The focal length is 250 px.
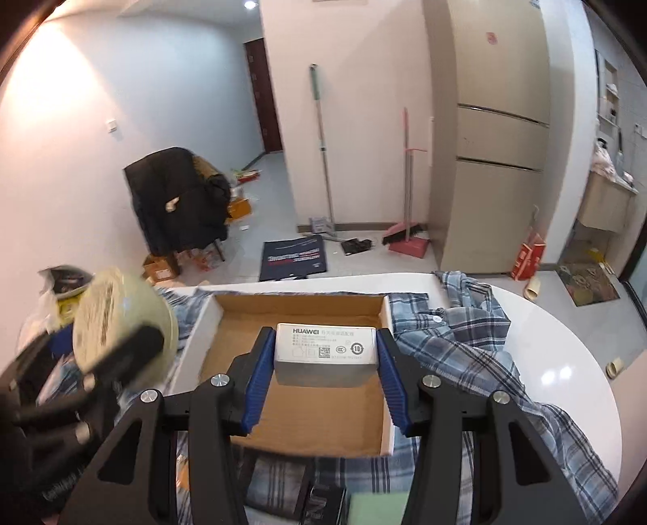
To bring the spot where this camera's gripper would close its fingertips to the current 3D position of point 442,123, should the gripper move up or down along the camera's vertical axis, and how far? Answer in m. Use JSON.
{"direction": "up", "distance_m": 0.794}

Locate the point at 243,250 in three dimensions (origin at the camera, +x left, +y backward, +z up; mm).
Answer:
(589, -1791, 141)

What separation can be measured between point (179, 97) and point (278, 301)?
2.75 metres

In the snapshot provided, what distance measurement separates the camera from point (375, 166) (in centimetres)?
144.4

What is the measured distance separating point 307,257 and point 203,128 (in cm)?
214.6

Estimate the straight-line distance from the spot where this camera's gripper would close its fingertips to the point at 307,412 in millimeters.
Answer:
162

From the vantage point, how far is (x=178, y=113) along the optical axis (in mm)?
1845

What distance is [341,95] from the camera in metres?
1.18

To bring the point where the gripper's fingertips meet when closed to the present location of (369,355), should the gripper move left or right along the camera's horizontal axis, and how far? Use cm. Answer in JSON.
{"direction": "right", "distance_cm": 2.0}

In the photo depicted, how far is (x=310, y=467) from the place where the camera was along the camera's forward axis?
0.19m

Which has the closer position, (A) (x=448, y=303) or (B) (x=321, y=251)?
(A) (x=448, y=303)

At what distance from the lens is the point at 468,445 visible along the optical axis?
17.6cm

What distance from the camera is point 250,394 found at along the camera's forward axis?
7.2cm

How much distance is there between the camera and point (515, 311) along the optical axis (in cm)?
29.5

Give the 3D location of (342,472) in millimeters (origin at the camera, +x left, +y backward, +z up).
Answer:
(-20, -183, -199)

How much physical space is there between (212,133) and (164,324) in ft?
10.40

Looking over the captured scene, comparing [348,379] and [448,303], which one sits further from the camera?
[448,303]

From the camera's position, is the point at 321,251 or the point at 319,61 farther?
the point at 321,251

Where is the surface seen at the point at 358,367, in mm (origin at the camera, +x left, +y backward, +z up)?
(-16, -107, -45)

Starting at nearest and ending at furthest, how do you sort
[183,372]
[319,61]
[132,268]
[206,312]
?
[183,372], [206,312], [319,61], [132,268]

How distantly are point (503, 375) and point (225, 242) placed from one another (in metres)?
2.02

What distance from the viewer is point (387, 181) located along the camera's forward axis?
1496 mm

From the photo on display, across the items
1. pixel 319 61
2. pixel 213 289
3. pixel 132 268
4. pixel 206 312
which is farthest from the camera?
pixel 132 268

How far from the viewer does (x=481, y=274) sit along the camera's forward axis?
1.30 meters

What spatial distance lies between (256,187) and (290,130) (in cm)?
149.4

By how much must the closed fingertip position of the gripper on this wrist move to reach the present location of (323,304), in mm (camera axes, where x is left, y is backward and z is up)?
(0, -185, -7)

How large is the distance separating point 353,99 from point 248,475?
1589 millimetres
